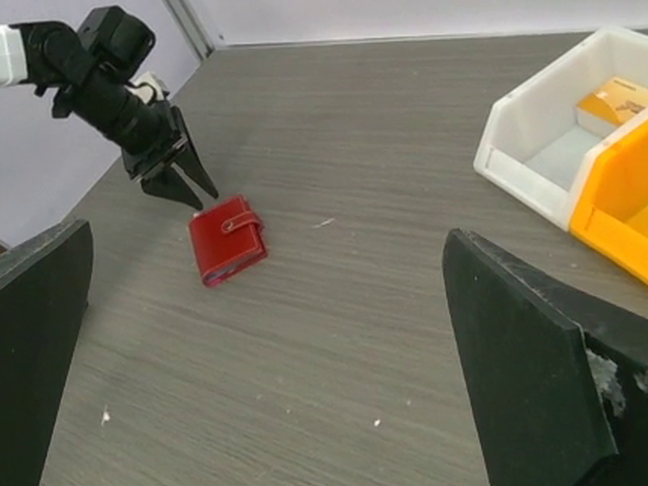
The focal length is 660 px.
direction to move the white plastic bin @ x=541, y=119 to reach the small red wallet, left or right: left
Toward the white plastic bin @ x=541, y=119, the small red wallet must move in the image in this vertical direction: up.
